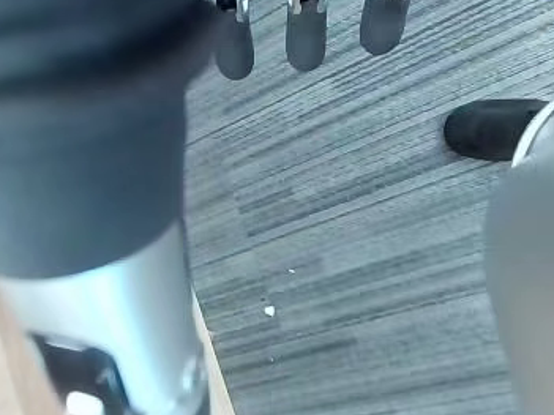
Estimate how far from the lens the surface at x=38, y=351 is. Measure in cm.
6.8
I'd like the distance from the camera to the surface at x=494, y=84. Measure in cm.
55.2
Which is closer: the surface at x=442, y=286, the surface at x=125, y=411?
surface at x=125, y=411
